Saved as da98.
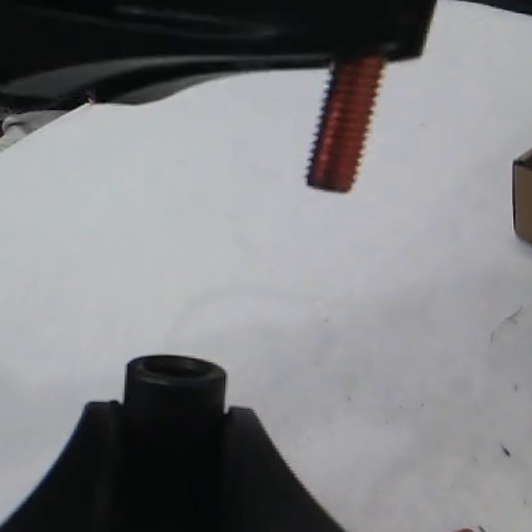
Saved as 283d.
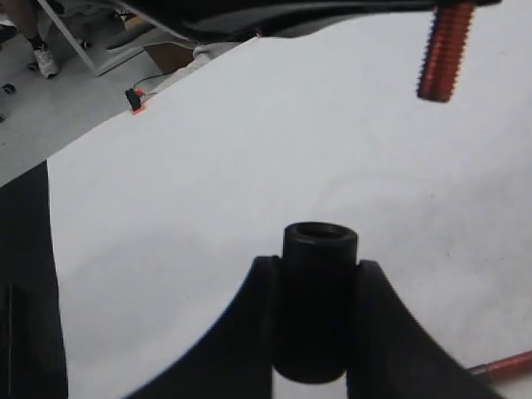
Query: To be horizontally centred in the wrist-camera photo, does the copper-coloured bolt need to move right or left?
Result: left
